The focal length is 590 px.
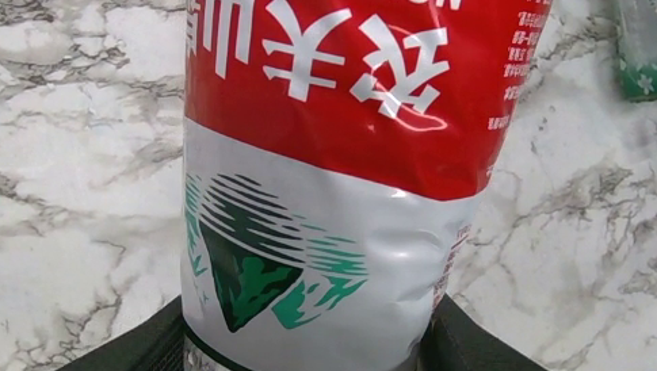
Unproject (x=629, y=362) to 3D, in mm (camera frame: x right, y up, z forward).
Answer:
(254, -149, 481)

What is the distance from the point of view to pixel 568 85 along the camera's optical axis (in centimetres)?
46.4

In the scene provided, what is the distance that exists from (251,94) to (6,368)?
0.935 feet

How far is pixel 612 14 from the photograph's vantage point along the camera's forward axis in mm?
487

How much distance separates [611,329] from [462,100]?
46.5 cm

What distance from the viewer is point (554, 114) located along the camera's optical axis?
1.497ft

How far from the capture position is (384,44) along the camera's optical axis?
0.255 feet

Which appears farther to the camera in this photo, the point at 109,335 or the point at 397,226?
the point at 109,335

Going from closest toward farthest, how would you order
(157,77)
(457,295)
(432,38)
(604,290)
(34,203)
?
1. (432,38)
2. (34,203)
3. (157,77)
4. (457,295)
5. (604,290)

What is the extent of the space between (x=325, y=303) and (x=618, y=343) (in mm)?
469

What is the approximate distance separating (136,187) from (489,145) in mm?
271

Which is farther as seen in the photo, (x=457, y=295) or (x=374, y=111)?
(x=457, y=295)

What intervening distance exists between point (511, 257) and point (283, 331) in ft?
1.214

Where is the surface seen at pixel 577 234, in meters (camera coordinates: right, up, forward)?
(0.199, -0.040, 0.462)

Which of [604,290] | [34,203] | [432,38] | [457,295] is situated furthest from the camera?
[604,290]

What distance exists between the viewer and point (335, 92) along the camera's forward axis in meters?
0.080

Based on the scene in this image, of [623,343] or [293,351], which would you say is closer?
[293,351]

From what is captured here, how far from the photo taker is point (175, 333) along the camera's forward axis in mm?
103

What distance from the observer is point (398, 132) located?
0.082 m

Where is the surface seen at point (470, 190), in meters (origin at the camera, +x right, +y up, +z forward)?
(0.022, -0.001, 0.092)

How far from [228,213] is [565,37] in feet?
1.452

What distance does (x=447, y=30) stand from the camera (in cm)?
7.9

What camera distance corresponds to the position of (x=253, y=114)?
84 millimetres
